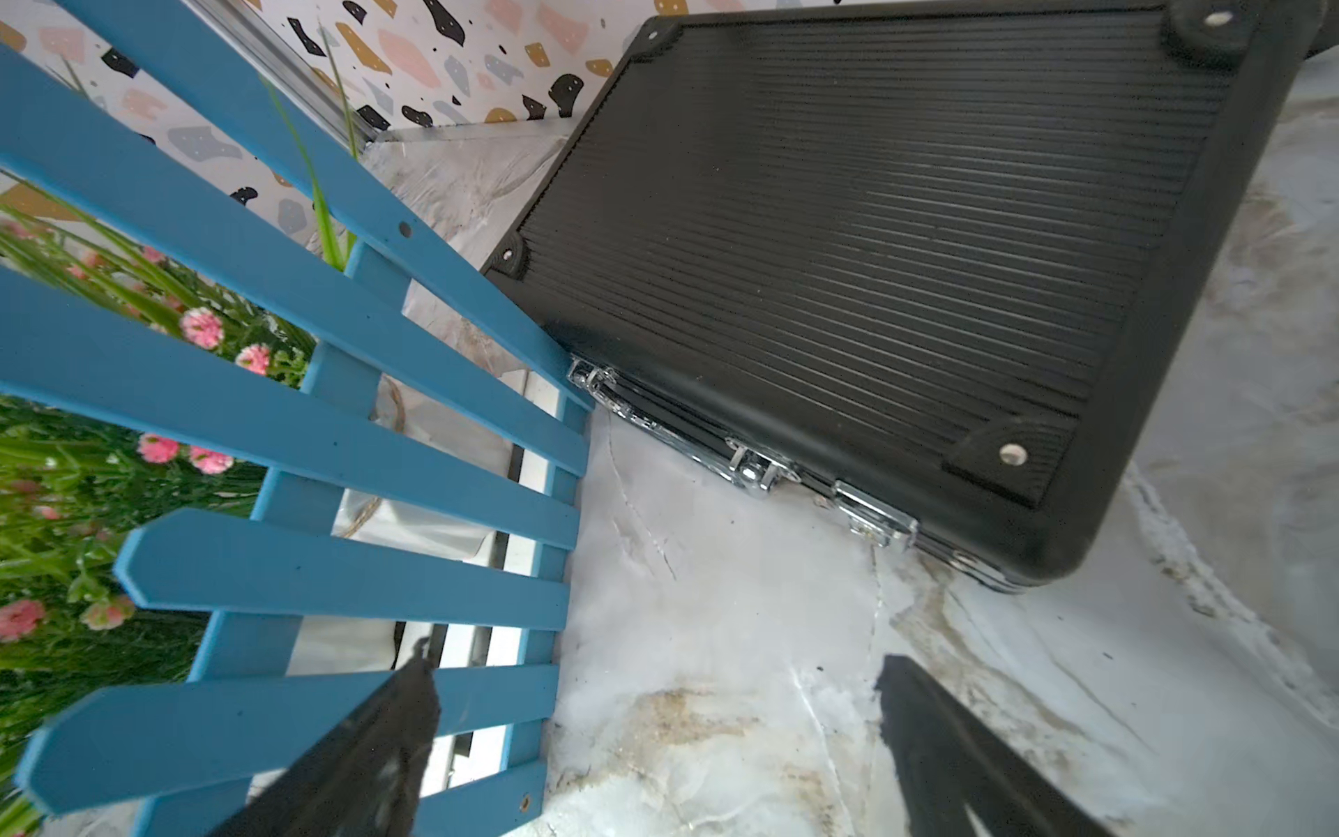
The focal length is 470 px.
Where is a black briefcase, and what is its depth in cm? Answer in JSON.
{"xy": [870, 238], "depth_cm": 17.8}
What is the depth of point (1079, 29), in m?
0.17
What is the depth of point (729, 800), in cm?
18.5
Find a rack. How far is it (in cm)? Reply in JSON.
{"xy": [347, 572], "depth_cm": 14.6}
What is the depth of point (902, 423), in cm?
15.0
